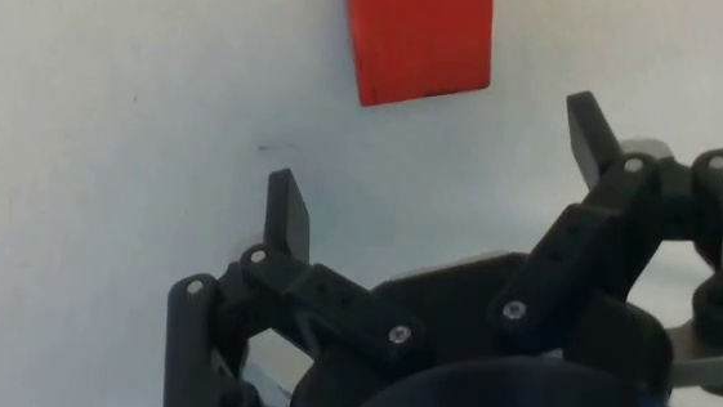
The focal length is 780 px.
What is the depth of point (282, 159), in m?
0.370
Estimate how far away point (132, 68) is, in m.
0.330
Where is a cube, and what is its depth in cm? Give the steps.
Pixel: (418, 16)
Endpoints: (350, 21), (492, 9)
Size in pixels = sqrt((492 - 350)^2 + (21 - 9)^2) = 143 px
Real size ≈ 4.9 cm
Depth = focal length * real size / size in pixels = 780 * 4.9 / 143 = 26.7 cm
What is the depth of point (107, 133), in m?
0.353
